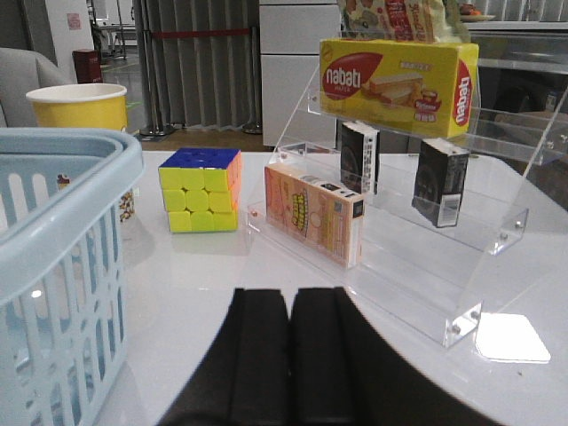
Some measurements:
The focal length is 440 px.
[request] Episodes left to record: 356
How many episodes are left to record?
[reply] There are 356 episodes left to record.
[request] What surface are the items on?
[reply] A white tabletop
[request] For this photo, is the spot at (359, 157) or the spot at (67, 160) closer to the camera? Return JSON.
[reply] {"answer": "spot at (67, 160)"}
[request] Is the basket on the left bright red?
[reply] No, it's light blue
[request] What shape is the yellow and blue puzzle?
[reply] A cube
